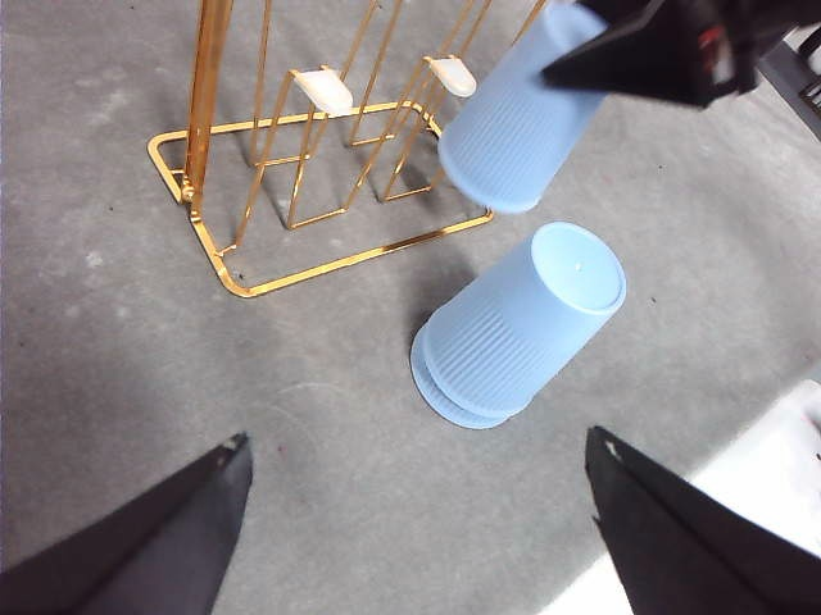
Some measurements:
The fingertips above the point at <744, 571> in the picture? yes
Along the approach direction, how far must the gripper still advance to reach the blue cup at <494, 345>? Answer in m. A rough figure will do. 0.18
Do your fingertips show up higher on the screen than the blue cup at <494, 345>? no
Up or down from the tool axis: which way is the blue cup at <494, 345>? down
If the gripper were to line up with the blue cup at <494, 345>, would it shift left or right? right
